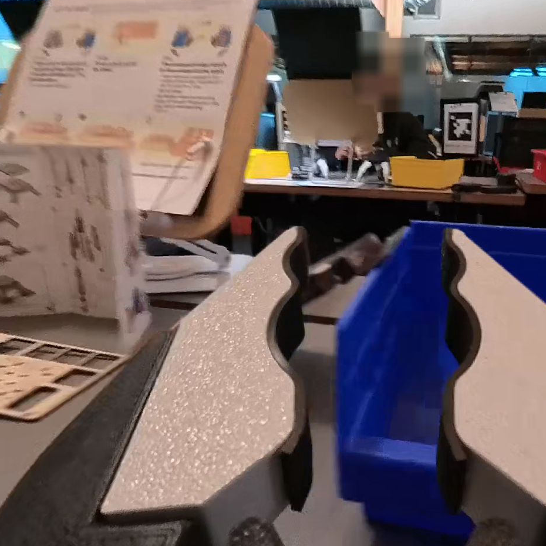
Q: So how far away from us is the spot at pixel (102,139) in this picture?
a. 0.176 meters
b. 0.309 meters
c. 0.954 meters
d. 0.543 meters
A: d. 0.543 meters
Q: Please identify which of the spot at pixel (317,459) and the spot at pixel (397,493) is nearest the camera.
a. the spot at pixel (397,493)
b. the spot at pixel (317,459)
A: a. the spot at pixel (397,493)
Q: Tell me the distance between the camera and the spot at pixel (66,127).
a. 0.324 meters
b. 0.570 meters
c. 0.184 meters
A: b. 0.570 meters
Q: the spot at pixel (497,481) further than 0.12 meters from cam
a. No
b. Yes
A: a. No
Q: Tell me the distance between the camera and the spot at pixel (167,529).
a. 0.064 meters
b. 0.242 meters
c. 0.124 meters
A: a. 0.064 meters
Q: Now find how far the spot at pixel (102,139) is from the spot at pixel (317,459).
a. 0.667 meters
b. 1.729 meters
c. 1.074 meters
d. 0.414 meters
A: d. 0.414 meters
